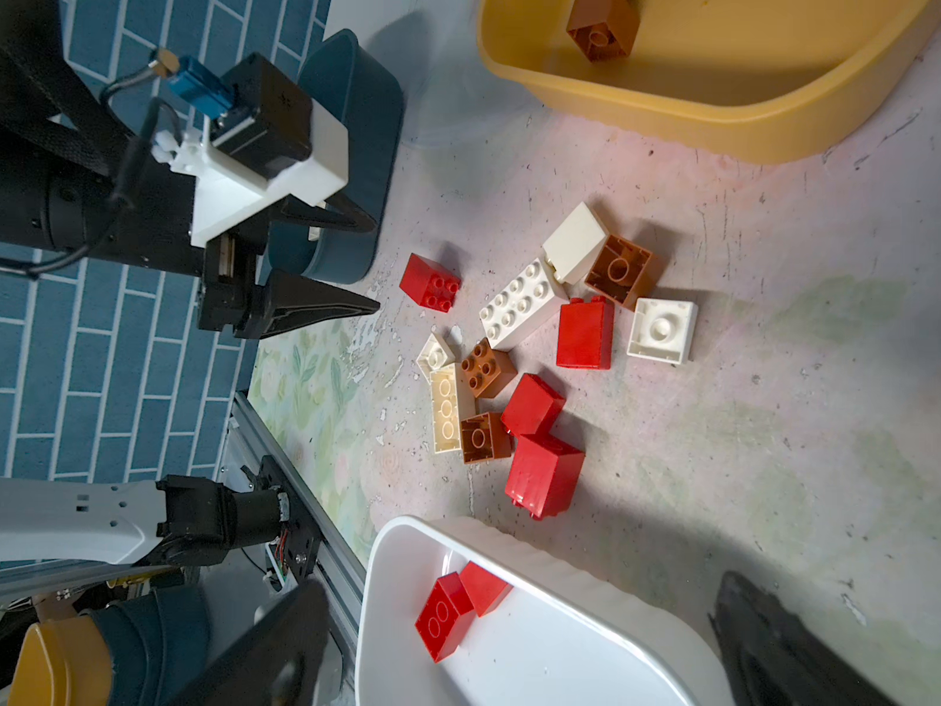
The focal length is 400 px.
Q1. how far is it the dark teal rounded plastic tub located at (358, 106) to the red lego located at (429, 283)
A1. 8.0 inches

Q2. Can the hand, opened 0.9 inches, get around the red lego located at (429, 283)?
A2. no

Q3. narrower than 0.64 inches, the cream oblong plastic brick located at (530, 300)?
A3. no

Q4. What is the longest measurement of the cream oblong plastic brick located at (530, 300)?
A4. 2.6 inches

